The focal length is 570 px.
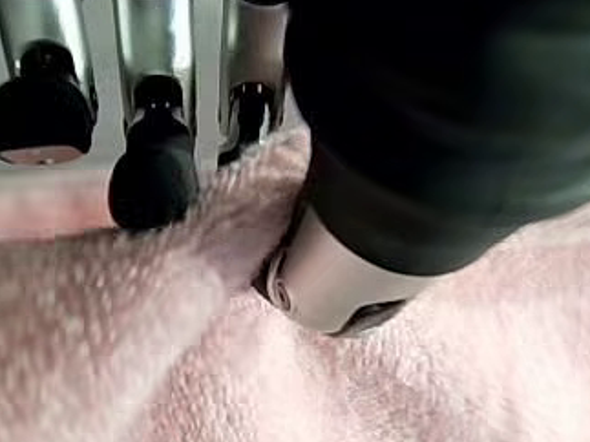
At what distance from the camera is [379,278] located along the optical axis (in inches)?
3.70

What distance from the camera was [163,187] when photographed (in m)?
0.124

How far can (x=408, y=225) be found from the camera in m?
0.082

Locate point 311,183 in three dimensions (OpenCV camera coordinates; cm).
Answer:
(0.2, -0.6, 9.2)

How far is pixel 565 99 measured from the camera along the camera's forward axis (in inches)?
2.27

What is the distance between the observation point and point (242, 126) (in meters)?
0.144

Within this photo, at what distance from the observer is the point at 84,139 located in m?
0.127

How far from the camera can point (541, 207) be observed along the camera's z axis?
7.5cm

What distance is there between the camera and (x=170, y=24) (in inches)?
5.72

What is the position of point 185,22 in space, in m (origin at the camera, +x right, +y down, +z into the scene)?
(-0.030, -0.053, 0.150)

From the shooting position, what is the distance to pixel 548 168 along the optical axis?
6.8cm

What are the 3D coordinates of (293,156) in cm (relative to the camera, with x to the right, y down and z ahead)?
(-0.1, -1.4, 12.4)

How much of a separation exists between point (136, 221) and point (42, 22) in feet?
0.162
